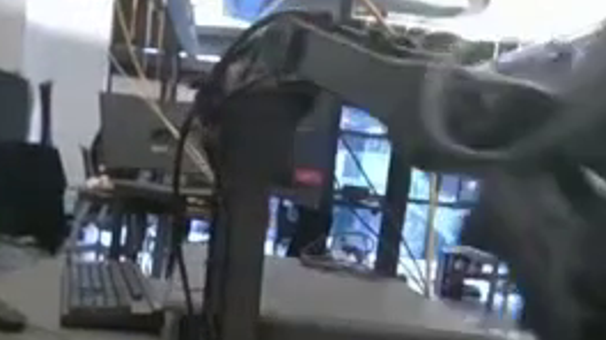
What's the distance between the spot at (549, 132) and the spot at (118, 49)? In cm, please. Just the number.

483.4

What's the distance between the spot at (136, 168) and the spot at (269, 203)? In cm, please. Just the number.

321.8

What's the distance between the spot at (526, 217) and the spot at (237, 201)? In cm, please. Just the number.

30.3

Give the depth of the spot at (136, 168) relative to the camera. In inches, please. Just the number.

147.0

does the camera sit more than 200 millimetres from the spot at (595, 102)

Yes

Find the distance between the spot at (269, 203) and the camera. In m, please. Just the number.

0.622

